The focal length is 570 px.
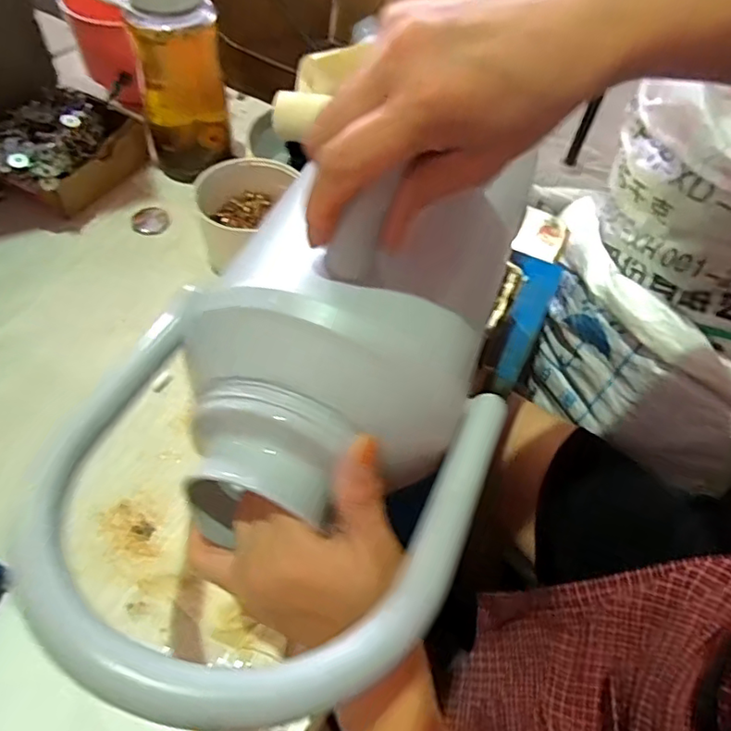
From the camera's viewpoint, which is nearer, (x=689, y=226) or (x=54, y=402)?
(x=54, y=402)

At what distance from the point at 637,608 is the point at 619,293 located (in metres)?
0.33

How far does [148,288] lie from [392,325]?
0.40 meters

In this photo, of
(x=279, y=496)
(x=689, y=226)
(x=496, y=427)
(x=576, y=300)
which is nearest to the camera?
(x=279, y=496)

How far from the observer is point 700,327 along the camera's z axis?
618mm

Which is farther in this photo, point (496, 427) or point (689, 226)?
point (689, 226)

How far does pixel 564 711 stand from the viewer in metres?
0.50

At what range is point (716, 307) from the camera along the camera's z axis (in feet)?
1.98

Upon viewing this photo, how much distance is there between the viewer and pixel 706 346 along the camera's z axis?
0.60 metres

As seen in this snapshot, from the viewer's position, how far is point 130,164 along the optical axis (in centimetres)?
64.8

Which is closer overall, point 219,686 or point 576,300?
point 219,686

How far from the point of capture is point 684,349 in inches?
24.03

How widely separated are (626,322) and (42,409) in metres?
0.60

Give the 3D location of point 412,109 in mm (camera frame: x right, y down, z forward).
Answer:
(17, -92, 207)

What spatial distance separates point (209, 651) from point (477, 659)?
0.38 m

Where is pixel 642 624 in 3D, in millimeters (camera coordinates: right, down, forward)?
(242, 226, 501)

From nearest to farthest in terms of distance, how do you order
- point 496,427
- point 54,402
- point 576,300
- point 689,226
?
point 496,427 < point 54,402 < point 689,226 < point 576,300

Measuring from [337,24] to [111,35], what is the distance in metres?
0.93

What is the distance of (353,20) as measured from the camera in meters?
1.46

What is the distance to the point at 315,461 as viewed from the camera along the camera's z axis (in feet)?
0.84

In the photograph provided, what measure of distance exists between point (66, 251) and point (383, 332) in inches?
18.58

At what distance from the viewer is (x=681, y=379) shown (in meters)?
0.63

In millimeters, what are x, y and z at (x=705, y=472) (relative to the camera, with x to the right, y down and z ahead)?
(441, 139, 745)
